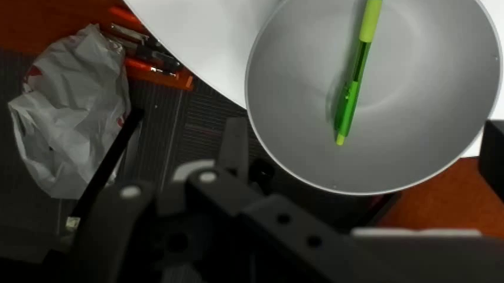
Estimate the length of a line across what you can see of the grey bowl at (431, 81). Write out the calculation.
Real size ~ 16.7 cm
Edge pixels: (257, 135), (489, 19)
Size in the image = sqrt((489 - 257)**2 + (135 - 19)**2) = 259 px
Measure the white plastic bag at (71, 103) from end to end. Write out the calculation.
Real size ~ 34.6 cm
Edge pixels: (30, 174), (109, 41)
Size in the image = sqrt((109 - 30)**2 + (174 - 41)**2) = 155 px
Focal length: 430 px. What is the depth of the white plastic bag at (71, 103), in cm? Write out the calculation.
Distance = focal length * real size / size in the image = 430 * 34.6 / 155 = 96.0 cm
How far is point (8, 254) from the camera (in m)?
1.421
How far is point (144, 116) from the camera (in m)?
1.198
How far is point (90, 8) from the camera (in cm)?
108.2
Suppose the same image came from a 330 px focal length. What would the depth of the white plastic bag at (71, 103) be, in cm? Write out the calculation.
Distance = focal length * real size / size in the image = 330 * 34.6 / 155 = 73.7 cm
